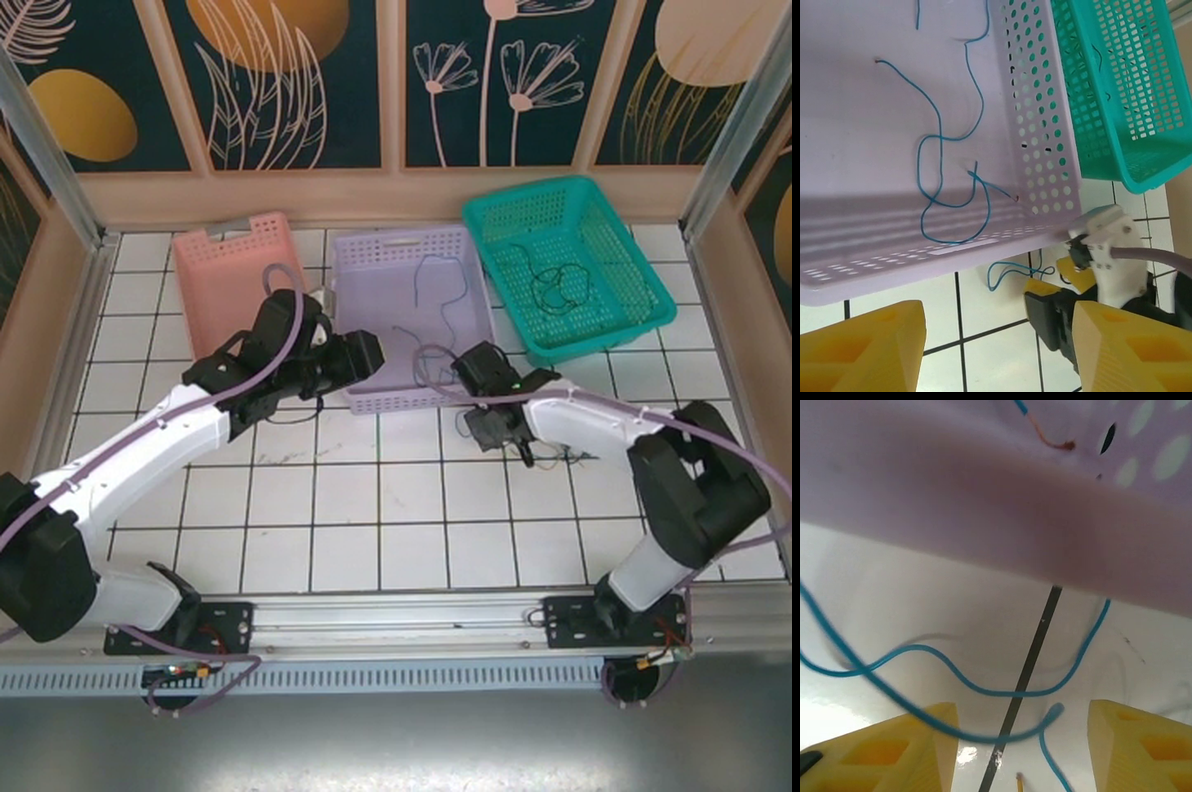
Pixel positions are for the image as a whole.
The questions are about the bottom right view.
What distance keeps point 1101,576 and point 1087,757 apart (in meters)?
0.072

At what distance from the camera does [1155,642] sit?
126mm

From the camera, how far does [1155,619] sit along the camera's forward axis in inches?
4.91

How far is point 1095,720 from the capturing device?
0.276 feet

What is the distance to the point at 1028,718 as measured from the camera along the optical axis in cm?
12.0

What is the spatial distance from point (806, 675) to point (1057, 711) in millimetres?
87

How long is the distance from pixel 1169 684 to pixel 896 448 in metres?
0.134

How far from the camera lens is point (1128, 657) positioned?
0.408ft

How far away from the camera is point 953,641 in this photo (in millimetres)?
112

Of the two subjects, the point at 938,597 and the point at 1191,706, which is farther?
the point at 1191,706

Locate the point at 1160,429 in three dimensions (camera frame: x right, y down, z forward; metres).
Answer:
(0.035, -0.036, 0.067)

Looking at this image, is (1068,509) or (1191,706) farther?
(1191,706)

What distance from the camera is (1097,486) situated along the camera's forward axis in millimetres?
111

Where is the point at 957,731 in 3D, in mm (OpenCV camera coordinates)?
(-11, 39, 94)

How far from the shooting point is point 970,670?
0.114 m
